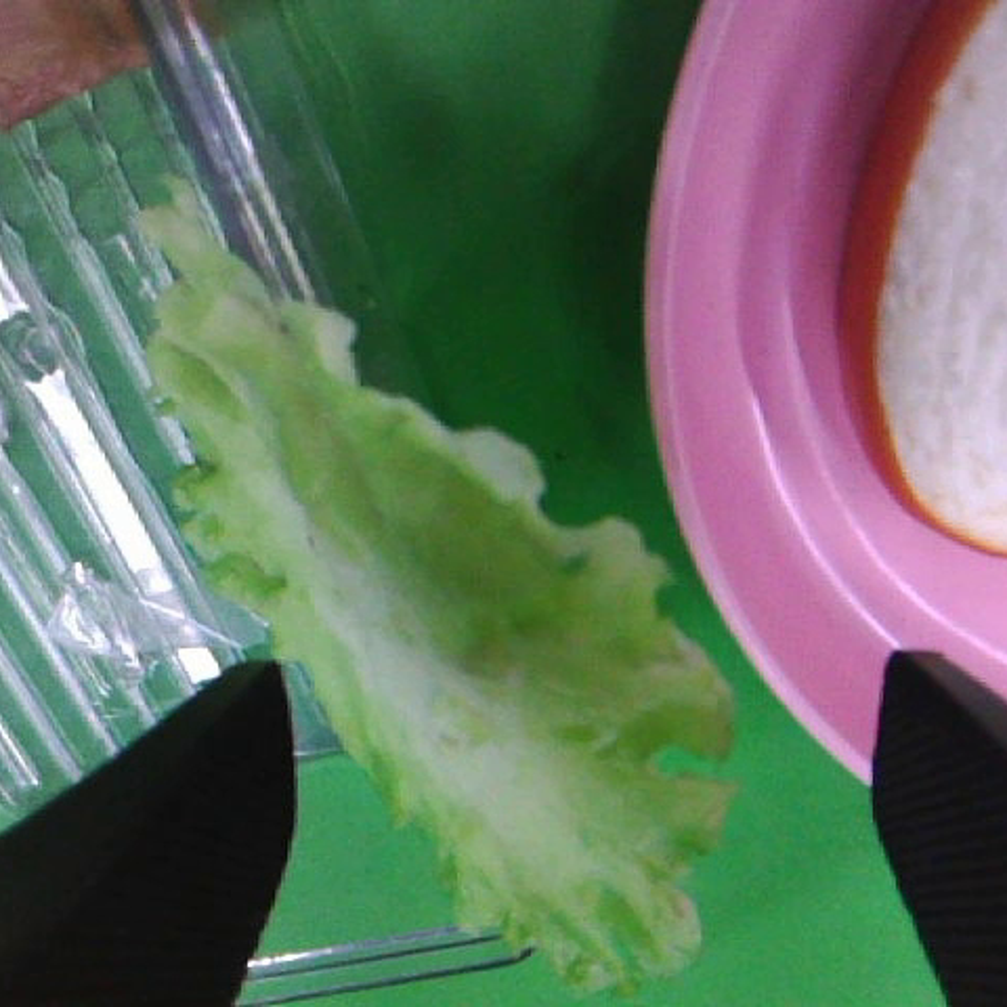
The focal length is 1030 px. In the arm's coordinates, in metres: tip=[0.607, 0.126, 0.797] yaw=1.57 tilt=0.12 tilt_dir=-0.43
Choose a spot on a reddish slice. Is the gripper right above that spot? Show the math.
Reddish slice: at (28, 51)
Spot straight below the gripper: (578, 729)
Gap right in the image ≈ -0.084 m
Gap up in the image ≈ 0.064 m
Image right, in the arm's axes = (cos(yaw), sin(yaw)) = (cos(1.57), sin(1.57)) = (0.001, 1.000)
Image up, in the arm's axes = (-sin(yaw), cos(yaw)) = (-1.000, 0.001)
Move = gap right × image right + gap up × image up = -0.084 × (0.001, 1.000) + 0.064 × (-1.000, 0.001) = (-0.064, -0.084) m
New position = tip + move = (0.607, 0.126) + (-0.064, -0.084) = (0.543, 0.042) m
Distance to move = √((-0.064)² + (-0.084)²) = 0.106 m
Lined up (within 0.02 m)? 0.106 ≥ 0.02, so no
